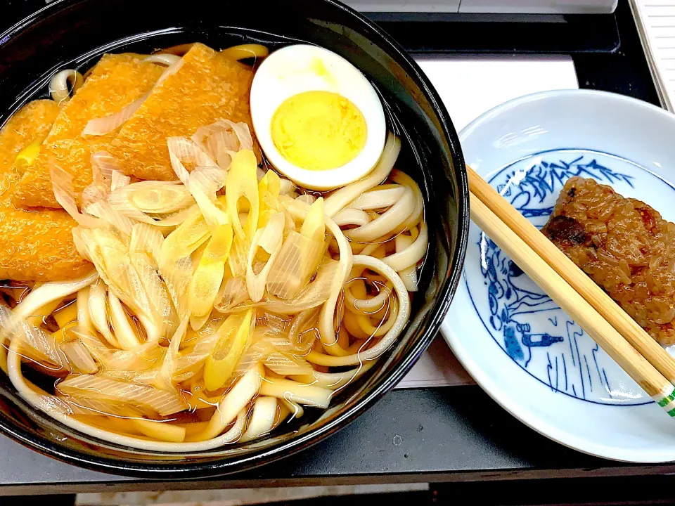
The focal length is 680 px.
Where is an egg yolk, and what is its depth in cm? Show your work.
Location: (318, 130)
Opposite edges: (271, 127), (366, 133)
Size in the image = √((366 − 271)² + (133 − 127)²) = 95 px
True size ≈ 3.4 cm
Depth = focal length × true size ÷ size in the image = 680 × 3.4 ÷ 95 = 24.3 cm
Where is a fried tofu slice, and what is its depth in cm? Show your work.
Location: (74, 119)
Opposite edges: (23, 206), (138, 55)
Size in the image = √((138 − 23)² + (206 − 55)²) = 190 px
True size ≈ 6.2 cm
Depth = focal length × true size ÷ size in the image = 680 × 6.2 ÷ 190 = 22.2 cm
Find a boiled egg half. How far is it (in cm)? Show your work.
Location: (316, 117)
Opposite edges: (273, 53), (358, 178)
Size in the image = √((358 − 273)² + (178 − 53)²) = 151 px
True size ≈ 5.4 cm
Depth = focal length × true size ÷ size in the image = 680 × 5.4 ÷ 151 = 24.3 cm
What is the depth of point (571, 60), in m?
0.298
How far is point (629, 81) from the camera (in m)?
0.300
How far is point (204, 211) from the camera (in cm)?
21.2
